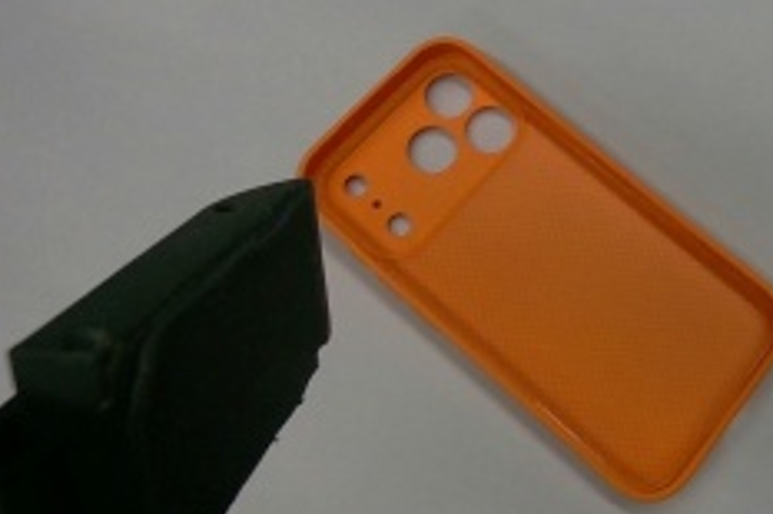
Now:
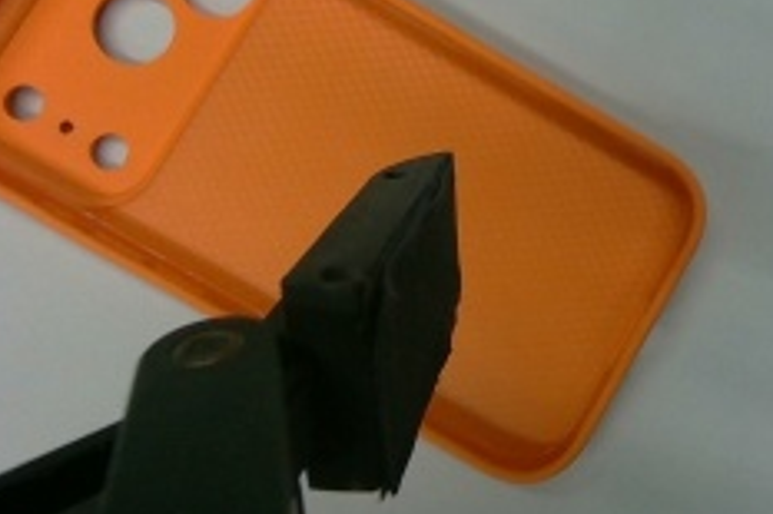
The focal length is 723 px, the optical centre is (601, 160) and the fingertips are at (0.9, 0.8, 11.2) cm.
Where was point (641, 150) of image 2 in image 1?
[749, 280]
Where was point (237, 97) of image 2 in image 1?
[485, 205]
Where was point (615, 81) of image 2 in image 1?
[734, 234]
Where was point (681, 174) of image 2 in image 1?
out of view
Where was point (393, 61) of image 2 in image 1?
[589, 200]
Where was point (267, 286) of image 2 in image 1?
[484, 335]
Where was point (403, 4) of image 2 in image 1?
[606, 163]
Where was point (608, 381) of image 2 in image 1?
[705, 441]
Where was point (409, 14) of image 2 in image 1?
[608, 170]
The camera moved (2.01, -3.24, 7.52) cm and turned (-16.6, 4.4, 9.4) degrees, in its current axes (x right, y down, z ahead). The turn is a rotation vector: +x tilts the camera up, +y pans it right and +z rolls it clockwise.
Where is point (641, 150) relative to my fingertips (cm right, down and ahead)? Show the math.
In image 1: (749, 280)
Lens distortion: small
With the camera's turn undone = (749, 280) rotated by (16.6, -4.4, -9.4) degrees = (692, 49)
Shift in y = 49 - 150 = -101 px
Pixels from centre = 49 - 160 = -111 px
Depth = (focal length * move down - pixels from centre * move ahead) / shift = (723 * (-3.24) - (-111) * 7.52) / (-101) = (-2342.52 - (-834.72)) / (-101) = -1507.8 / (-101) = 14.9 cm
Right of the camera = (x - centre x) * depth / focal length = (641 - 601) * 14.9 / 723 = 0.8 cm
Down from the camera = (y - centre y) * depth / focal length = (150 - 160) * 14.9 / 723 = -0.2 cm
Offset = (right, down, depth) - fingertips = (0.8, -0.2, 14.9) - (0.9, 0.8, 11.2) = (-0.1, -1.0, 3.7) cm
Would closing now pinch that exact spot? no
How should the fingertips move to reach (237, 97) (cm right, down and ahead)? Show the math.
In image 1: (485, 205)
Lens distortion: small
With the camera's turn undone = (485, 205) rotated by (16.6, -4.4, -9.4) degrees = (416, 17)
Shift in x = 416 - 237 = 179 px
Pixels from centre = 416 - 601 = -185 px
Depth = (focal length * move right - pixels from centre * move ahead) / shift = (723 * 2.01 - (-185) * 7.52) / 179 = (1453.23 - (-1391.2)) / 179 = 2844.43 / 179 = 15.9 cm
Right of the camera = (x - centre x) * depth / focal length = (237 - 601) * 15.9 / 723 = -8.0 cm
Down from the camera = (y - centre y) * depth / focal length = (97 - 160) * 15.9 / 723 = -1.4 cm
Offset = (right, down, depth) - fingertips = (-8.0, -1.4, 15.9) - (0.9, 0.8, 11.2) = (-8.9, -2.2, 4.7) cm
Would closing now pinch that exact spot? no
